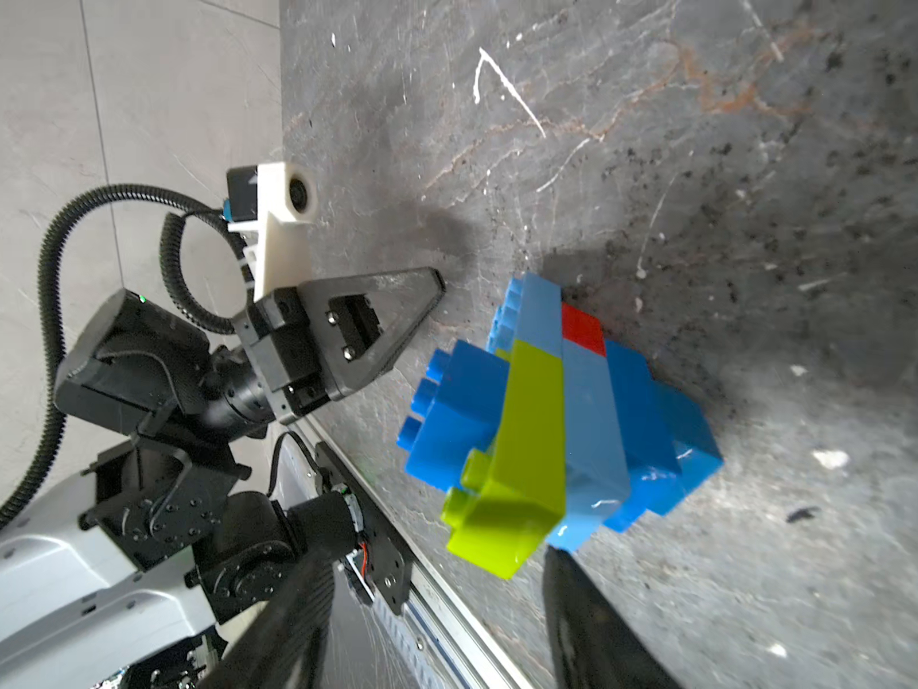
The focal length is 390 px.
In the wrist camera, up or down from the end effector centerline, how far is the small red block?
Up by 2.3 cm

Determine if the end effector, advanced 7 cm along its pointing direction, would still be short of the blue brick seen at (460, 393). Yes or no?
No

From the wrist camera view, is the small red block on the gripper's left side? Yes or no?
No

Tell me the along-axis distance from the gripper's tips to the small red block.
8.1 cm

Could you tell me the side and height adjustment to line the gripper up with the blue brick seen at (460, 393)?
Right by 0.4 cm; up by 2.7 cm

